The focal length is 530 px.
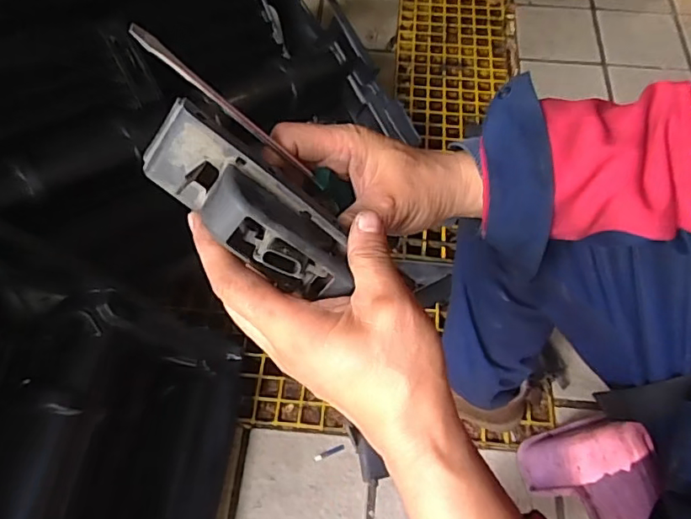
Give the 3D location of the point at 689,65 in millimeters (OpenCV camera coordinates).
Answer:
(851, -480, 1320)

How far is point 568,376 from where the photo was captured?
3.037ft

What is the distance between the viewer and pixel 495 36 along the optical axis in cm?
136.9

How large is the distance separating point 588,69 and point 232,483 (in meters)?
1.231

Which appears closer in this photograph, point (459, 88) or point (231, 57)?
point (231, 57)

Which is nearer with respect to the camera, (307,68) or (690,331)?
(690,331)

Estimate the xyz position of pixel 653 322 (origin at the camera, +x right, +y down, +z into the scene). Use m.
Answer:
(0.266, 0.054, 0.460)

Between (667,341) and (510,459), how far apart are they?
0.490 m

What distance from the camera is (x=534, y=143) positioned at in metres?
0.372

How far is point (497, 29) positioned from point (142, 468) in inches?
50.57

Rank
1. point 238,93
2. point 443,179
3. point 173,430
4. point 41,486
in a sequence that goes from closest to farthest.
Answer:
point 443,179 → point 41,486 → point 173,430 → point 238,93

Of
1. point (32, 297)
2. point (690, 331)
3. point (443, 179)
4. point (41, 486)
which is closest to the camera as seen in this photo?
point (443, 179)

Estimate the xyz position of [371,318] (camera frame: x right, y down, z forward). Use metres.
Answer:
(0.013, 0.031, 0.275)

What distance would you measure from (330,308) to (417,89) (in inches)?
43.17

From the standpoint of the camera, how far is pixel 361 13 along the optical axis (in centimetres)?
140.5

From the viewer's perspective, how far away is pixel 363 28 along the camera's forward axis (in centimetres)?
137.4

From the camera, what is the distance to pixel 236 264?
0.292 m

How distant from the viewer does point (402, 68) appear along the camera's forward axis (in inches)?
51.67

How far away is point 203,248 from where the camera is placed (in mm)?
298

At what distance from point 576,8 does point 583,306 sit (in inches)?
48.63

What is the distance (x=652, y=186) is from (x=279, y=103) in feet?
2.709

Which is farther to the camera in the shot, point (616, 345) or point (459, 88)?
point (459, 88)

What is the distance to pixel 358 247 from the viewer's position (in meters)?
0.301
